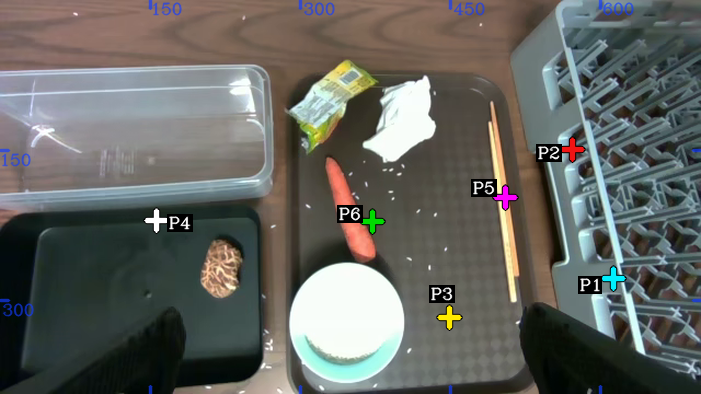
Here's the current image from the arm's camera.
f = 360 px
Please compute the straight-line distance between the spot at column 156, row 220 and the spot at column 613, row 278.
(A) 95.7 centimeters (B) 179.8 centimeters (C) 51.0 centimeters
(C)
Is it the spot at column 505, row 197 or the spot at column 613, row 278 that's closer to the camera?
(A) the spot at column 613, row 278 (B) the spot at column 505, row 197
(A)
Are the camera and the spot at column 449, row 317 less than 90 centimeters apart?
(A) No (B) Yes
(B)
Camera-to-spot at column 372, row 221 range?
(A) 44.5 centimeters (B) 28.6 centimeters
(A)
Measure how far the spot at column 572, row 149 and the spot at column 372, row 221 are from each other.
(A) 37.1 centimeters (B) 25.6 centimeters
(B)
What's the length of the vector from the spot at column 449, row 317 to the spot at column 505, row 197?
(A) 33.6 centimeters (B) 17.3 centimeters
(B)
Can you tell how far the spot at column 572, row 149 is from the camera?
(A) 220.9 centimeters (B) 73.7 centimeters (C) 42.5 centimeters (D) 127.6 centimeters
(C)
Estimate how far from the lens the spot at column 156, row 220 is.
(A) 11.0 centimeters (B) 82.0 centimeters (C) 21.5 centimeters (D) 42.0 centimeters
(D)
